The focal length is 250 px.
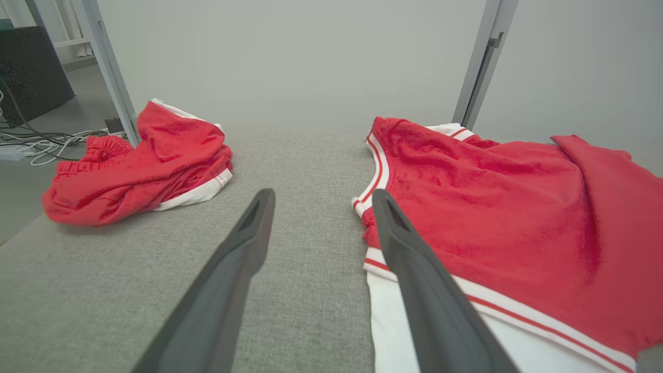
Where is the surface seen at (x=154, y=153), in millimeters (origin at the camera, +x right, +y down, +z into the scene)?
(-198, -28, 276)

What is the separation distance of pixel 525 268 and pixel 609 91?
750 millimetres

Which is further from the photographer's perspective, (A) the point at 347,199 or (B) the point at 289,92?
(B) the point at 289,92

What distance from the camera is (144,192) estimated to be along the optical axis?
22.9cm

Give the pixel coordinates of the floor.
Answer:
(22, 190)

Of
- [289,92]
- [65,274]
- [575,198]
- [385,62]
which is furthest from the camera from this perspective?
[289,92]

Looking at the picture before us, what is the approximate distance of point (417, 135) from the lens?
0.305 m

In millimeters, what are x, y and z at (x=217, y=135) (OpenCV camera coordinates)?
(-138, -51, 300)

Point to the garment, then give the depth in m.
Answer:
(507, 217), 0.233 m

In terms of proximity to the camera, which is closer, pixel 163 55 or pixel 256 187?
pixel 256 187

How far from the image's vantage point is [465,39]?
589 mm

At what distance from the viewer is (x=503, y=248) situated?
20.5 cm

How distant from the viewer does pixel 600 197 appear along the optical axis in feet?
0.825

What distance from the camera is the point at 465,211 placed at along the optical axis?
0.787 ft

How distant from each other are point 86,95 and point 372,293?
2.370 meters

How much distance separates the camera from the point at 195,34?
0.651m

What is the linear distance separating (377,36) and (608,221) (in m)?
0.562

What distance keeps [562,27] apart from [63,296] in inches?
36.29

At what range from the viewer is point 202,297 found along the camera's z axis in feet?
0.203
